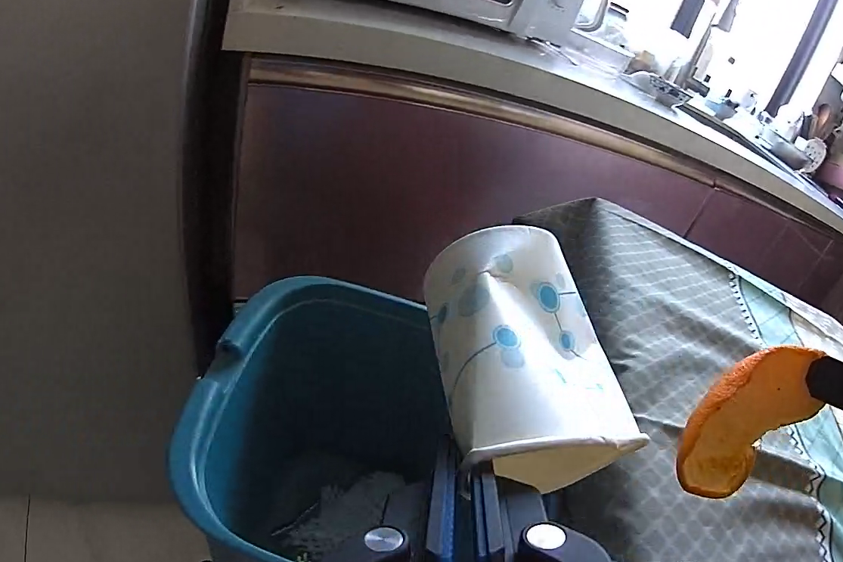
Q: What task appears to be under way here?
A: Rubbish is being picked up and thrown into a bin.
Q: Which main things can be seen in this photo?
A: Paper cup, teal bin, orange peel, covered table, cabinets, counter
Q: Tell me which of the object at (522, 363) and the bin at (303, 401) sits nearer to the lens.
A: Going with the object at (522, 363).
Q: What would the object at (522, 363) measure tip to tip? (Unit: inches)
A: About 3.2 inches, I think.
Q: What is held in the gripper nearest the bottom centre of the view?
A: A white paper cup with a blue pattern
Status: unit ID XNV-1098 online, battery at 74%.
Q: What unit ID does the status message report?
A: XNV-1098
